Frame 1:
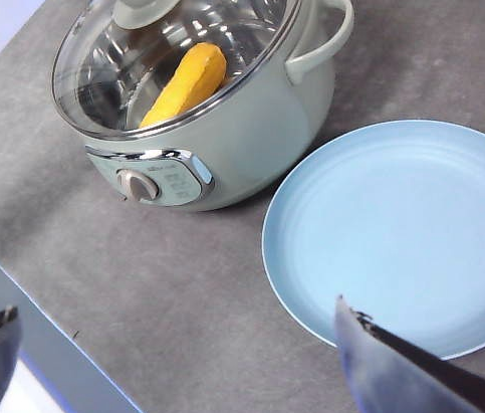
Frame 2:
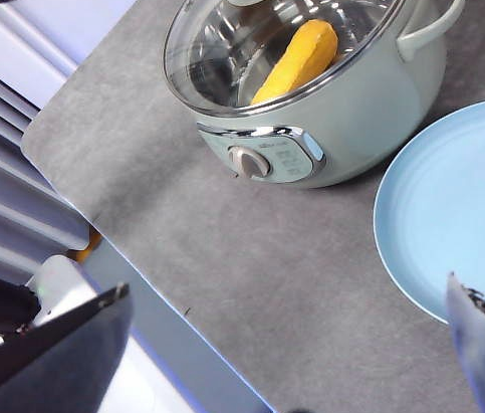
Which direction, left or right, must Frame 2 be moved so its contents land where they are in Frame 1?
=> left
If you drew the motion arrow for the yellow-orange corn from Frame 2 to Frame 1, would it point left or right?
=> left
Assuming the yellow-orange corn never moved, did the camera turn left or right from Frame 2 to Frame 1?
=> right
